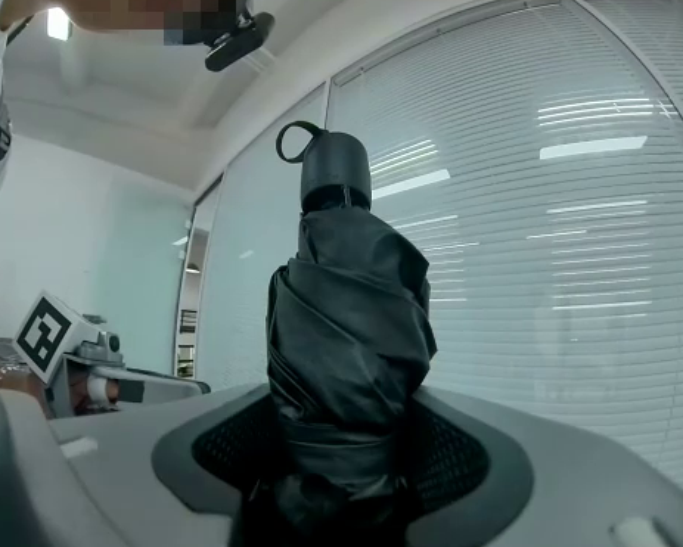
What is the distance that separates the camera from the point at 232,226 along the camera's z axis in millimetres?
1342

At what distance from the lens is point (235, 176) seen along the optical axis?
5.027 ft

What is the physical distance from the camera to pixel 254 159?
53.24 inches

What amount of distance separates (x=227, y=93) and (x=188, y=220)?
158.5cm

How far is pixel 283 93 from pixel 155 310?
7.992 feet

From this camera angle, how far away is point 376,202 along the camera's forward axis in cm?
66.9

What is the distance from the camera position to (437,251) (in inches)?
20.55

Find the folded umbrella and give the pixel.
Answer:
(348,307)

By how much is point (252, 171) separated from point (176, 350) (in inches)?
84.60

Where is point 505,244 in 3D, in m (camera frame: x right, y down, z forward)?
(0.358, -0.067, 0.422)

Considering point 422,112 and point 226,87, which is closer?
point 422,112

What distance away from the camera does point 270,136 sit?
1278 mm

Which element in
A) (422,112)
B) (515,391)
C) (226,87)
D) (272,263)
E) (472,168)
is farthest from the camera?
(226,87)

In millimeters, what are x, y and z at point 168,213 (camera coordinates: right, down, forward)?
(-1993, -712, 2176)

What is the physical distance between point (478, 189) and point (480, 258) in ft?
0.582

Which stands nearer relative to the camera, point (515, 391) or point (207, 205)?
point (515, 391)

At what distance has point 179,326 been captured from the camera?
2.157 metres

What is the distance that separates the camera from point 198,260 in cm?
235.8
